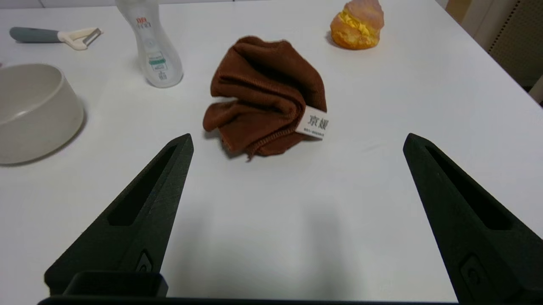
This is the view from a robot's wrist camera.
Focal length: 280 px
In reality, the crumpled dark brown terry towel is 11.5 centimetres wide.
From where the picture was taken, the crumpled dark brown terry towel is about 24.9 centimetres away.
